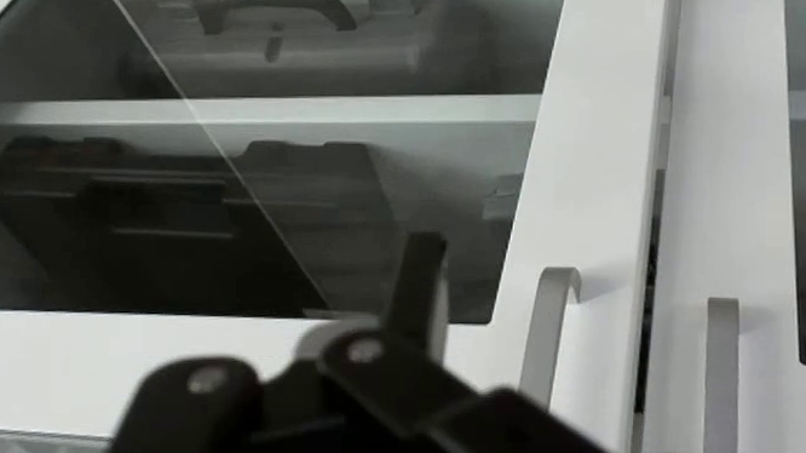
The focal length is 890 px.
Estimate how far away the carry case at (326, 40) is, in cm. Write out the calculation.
Physical size ≈ 31.0 cm
Endpoints: (147, 40), (490, 40)
Apparent size = 490 − 147 = 343 px
Distance = focal length × physical size / apparent size = 890 × 31.0 / 343 = 80.4 cm
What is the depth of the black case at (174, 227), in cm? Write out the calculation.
Physical size ≈ 30.0 cm
Endpoints: (5, 224), (399, 231)
Apparent size = √((399 − 5)² + (231 − 224)²) = 394 px
Distance = focal length × physical size / apparent size = 890 × 30.0 / 394 = 67.8 cm
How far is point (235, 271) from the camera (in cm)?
68.9
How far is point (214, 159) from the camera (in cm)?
64.4
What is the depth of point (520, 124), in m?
0.584
